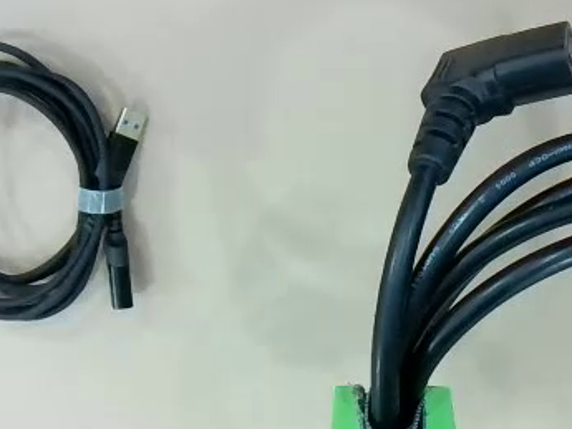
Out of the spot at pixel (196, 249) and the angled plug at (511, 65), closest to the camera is the angled plug at (511, 65).
